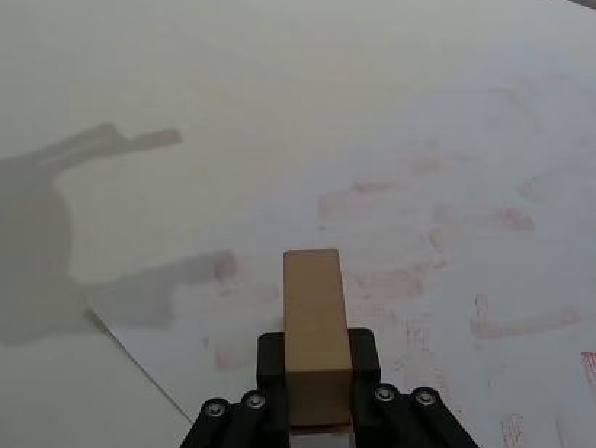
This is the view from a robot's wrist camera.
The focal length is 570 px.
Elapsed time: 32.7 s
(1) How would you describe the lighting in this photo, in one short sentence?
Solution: The lighting is rather dull, with a clear shadow cast across the left side.
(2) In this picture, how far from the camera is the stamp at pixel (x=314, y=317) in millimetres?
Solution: 168 millimeters
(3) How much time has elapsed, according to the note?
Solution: 32.7 seconds
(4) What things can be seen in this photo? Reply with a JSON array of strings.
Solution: ["black gripper fingers", "tan rectangular block", "white paper with reddish marks", "pale tabletop", "shadow"]
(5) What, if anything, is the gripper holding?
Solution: The gripper is holding a tan rectangular block between its black fingers.
